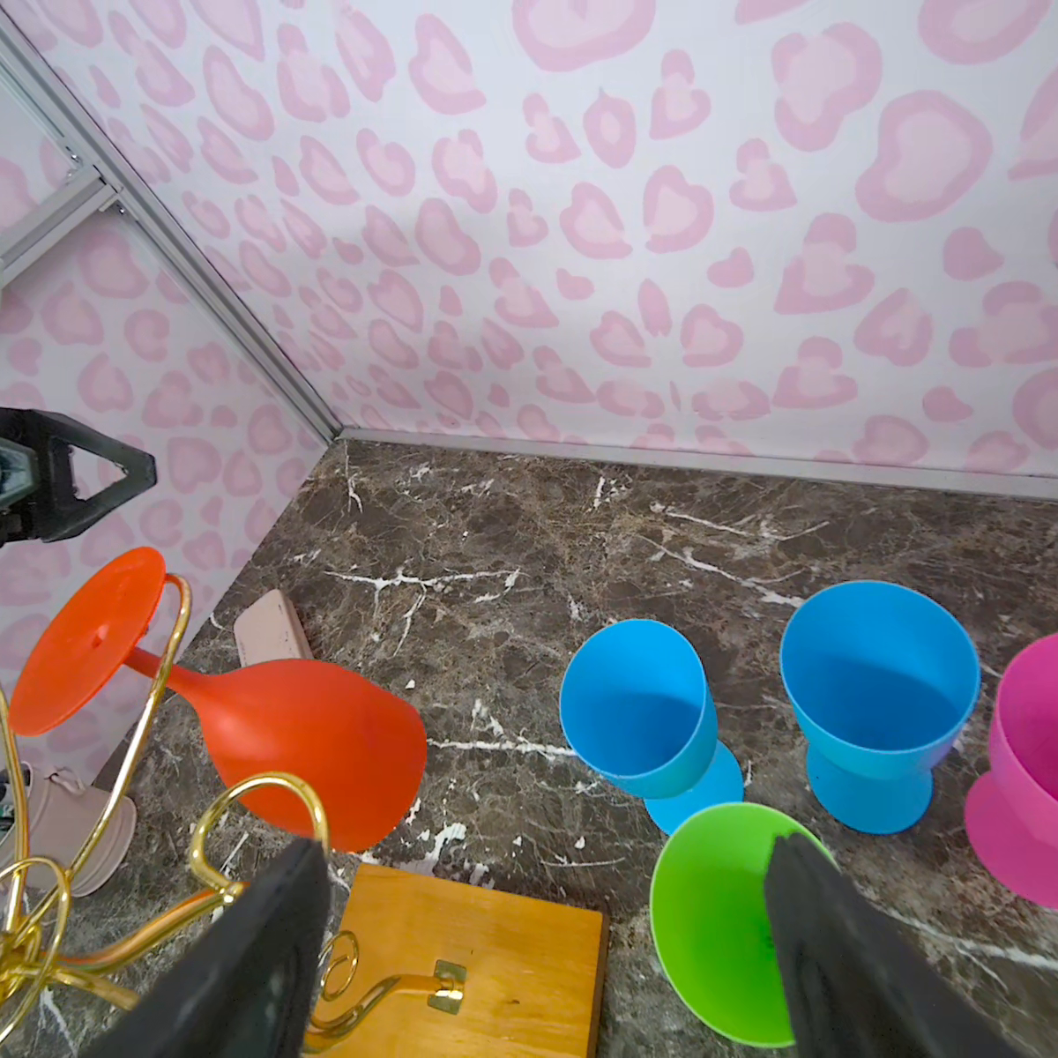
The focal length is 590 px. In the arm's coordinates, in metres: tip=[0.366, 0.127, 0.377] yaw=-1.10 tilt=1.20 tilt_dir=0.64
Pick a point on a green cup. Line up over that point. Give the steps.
Green cup: at (714, 942)
Spot straight below the gripper: (734, 986)
Error right in the picture ~ -0.006 m
Error up in the picture ~ 0.017 m
Picture right, in the arm's axes = (cos(yaw), sin(yaw)) = (cos(-1.10), sin(-1.10)) = (0.454, -0.891)
Picture up, in the arm's axes = (-sin(yaw), cos(yaw)) = (0.891, 0.454)
Move = error right * picture right + error up * picture up = -0.006 * (0.454, -0.891) + 0.017 * (0.891, 0.454) = (0.012, 0.013) m
Goal = tip + move = (0.366, 0.127) + (0.012, 0.013) = (0.378, 0.140) m
Length of the move = sqrt(0.012**2 + 0.013**2) = 0.018 m
Lined up before moving (within 0.02 m)? 0.018 < 0.02, so yes
